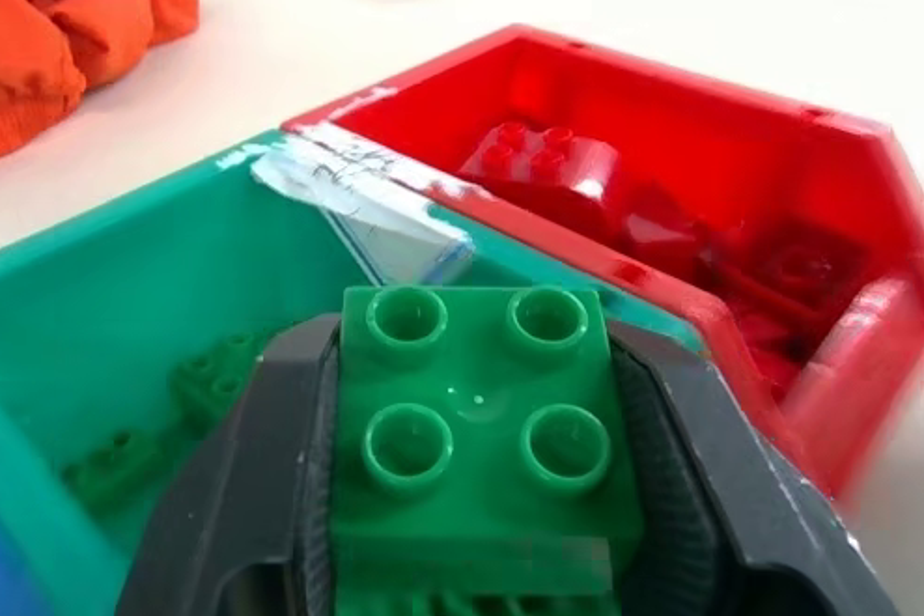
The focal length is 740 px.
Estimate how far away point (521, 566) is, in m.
0.076
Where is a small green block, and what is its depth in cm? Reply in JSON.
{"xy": [480, 430], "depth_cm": 8.2}
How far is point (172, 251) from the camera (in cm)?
20.5
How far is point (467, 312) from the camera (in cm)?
9.5
